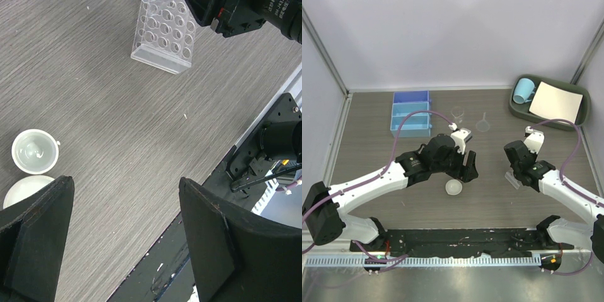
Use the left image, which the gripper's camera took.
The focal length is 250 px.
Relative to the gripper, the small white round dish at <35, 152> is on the left.
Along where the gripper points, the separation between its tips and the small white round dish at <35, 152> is 9 cm.
